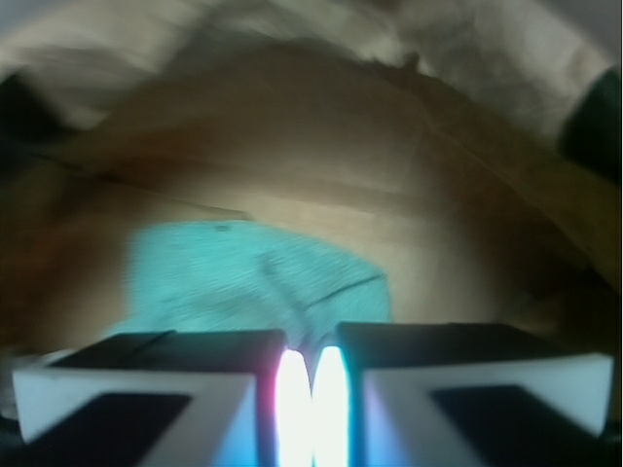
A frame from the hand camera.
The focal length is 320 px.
The point at (486, 268) sits twelve centimetres from the camera.
The z-distance from the camera to the point at (487, 260) is twelve centimetres.
